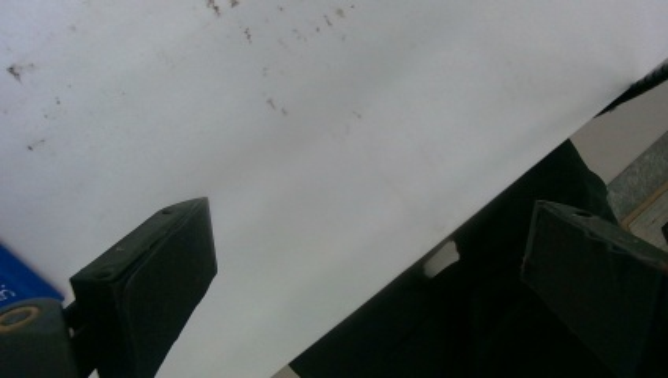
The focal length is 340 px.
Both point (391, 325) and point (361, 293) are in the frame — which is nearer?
point (361, 293)

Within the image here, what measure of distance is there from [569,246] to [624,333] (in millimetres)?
19

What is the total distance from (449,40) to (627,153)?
4.071 ft

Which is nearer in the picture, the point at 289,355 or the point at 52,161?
the point at 52,161

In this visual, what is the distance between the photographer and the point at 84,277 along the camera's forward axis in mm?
58

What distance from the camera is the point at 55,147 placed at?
20.4 cm

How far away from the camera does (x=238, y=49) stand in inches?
8.59

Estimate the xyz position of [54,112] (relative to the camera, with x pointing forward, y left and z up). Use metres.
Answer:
(0.201, 0.166, 0.046)

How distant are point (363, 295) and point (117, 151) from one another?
20.1cm

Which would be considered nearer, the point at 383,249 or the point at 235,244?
the point at 235,244

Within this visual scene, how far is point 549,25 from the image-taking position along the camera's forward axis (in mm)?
266

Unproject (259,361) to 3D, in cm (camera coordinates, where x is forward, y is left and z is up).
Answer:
(26.1, 5.8, -13.2)

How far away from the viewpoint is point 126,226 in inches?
8.73

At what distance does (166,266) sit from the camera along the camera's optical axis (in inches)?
2.81

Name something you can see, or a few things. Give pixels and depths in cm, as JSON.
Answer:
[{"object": "box", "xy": [18, 284], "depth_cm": 20.2}]

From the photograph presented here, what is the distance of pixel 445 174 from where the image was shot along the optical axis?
0.27 metres

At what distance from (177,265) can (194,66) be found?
0.576 ft

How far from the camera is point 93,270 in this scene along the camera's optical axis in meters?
0.06
